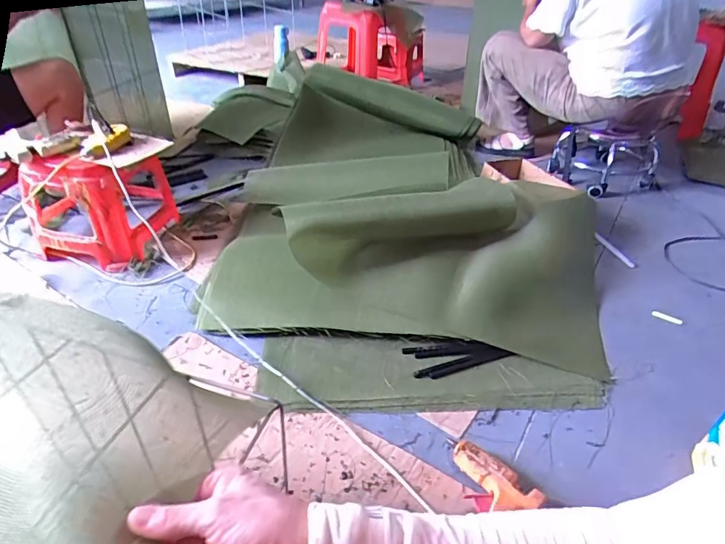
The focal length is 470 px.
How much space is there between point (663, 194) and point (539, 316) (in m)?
0.934

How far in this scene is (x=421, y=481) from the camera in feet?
2.602

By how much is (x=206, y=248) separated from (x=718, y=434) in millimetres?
1192

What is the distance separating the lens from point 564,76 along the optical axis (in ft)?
4.947

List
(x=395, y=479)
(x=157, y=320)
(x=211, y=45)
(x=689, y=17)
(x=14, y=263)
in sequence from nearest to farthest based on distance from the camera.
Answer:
(x=395, y=479) → (x=157, y=320) → (x=14, y=263) → (x=689, y=17) → (x=211, y=45)

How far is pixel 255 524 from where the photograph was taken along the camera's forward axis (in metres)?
0.289

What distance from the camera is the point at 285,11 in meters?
2.544

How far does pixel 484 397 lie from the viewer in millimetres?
931

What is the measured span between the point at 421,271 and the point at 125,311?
2.346ft

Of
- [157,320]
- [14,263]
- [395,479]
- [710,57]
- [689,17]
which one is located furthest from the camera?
[710,57]

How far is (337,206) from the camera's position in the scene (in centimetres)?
109.8

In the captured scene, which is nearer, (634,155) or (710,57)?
(634,155)

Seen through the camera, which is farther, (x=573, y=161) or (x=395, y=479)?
(x=573, y=161)

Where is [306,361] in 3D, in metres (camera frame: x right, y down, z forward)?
(-0.118, 0.187, 0.975)

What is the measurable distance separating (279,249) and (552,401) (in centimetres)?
65.7

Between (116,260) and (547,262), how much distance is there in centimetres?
116.4

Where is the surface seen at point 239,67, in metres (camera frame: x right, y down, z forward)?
(-0.668, -1.112, 2.535)

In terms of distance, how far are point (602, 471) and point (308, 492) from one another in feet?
1.665

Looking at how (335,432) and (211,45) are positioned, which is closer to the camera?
(335,432)

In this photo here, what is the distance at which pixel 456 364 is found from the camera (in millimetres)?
982

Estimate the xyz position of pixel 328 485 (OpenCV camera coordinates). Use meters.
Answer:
(-0.057, 0.359, 0.789)

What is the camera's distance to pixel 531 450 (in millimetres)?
852

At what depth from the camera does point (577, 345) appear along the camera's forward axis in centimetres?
105.6
